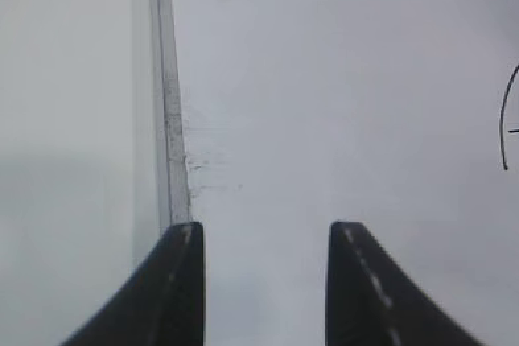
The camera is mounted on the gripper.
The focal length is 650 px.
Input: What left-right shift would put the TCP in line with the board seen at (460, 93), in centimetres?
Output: Approximately 14.5 centimetres to the right.
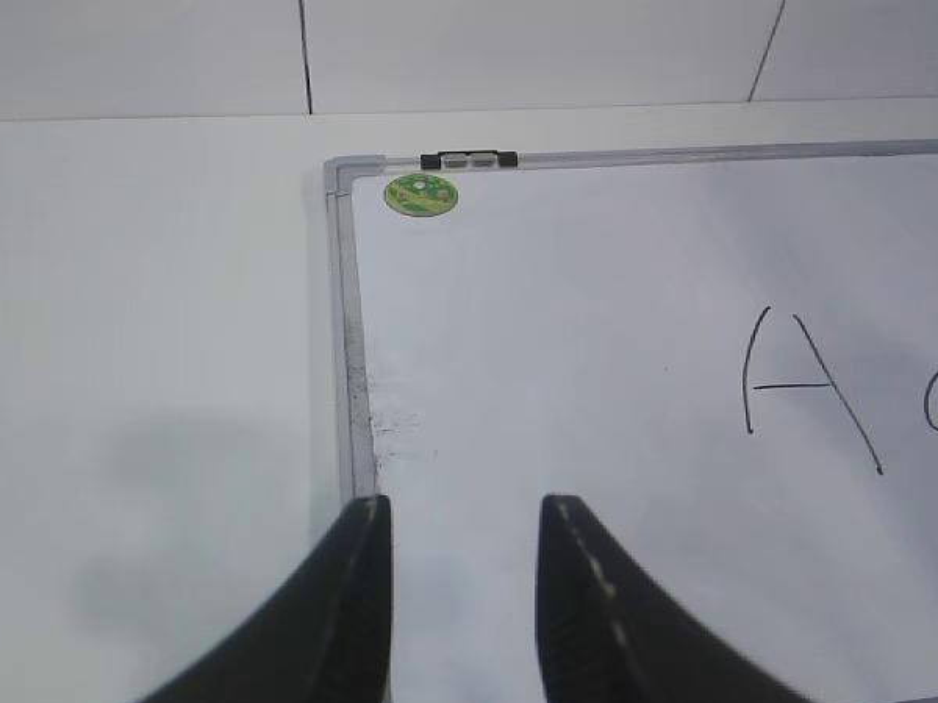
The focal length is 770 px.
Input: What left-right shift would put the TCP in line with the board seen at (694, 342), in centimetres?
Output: Approximately 14.5 centimetres to the right.
